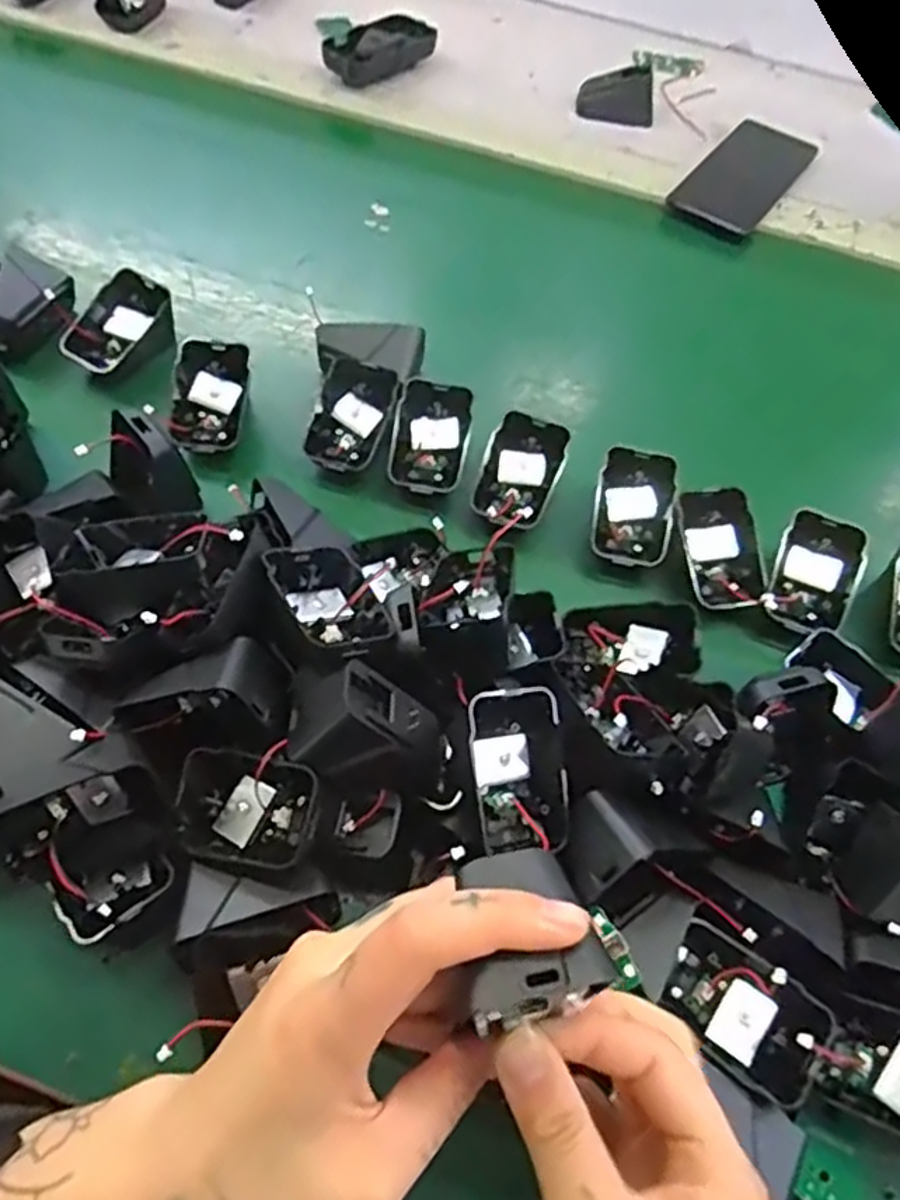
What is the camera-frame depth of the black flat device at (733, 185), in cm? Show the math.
Edges: (666, 204), (817, 147)
Actual span parallel to the image plane: about 13.7 cm
Span in pixels = sqrt((817 - 666)^2 + (204 - 147)^2) = 161 px
Focal length: about 820 px
Distance from the camera = focal length * actual span / span in pixels = 820 * 13.7 / 161 = 69.8 cm
